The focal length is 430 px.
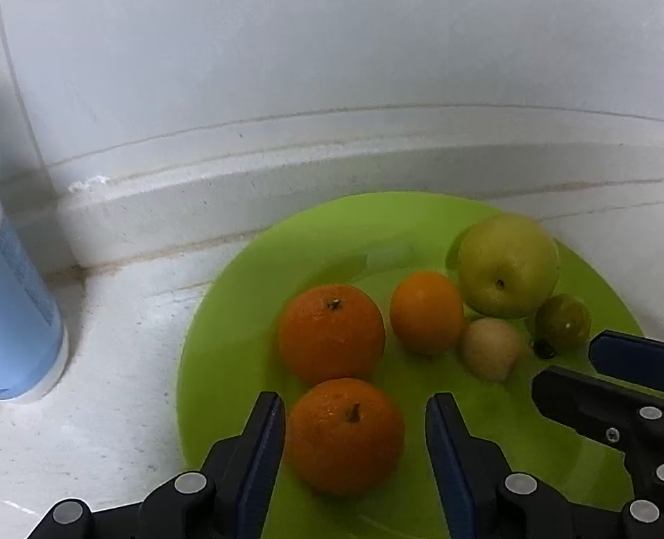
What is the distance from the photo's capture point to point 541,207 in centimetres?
27.4

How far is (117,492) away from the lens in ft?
0.453

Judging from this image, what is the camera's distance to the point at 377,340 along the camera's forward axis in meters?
0.160

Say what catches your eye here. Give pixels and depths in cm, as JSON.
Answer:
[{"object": "yellow-green apple", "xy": [506, 266], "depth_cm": 17.2}, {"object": "small green fruit", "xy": [563, 319], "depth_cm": 17.4}, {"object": "orange", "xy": [345, 435], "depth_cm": 12.5}, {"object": "raised backsplash ledge", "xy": [361, 151], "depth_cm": 22.4}]

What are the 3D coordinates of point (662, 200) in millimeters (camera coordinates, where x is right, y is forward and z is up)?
(309, 309, 71)

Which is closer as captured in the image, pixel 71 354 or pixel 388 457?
pixel 388 457

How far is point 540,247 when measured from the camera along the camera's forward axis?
0.173 meters

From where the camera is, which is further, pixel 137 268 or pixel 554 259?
pixel 137 268

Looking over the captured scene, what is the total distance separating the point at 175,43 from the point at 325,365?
15.2 cm

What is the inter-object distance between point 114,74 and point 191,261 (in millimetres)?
107

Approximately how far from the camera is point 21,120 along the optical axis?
15.4 cm

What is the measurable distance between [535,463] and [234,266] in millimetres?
160

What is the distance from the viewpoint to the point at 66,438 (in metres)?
0.151

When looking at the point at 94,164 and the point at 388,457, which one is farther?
the point at 94,164

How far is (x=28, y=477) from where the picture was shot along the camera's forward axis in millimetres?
135

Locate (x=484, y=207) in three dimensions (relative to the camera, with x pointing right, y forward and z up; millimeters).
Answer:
(88, 234, 37)

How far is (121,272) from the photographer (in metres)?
0.215

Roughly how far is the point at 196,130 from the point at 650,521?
0.226m
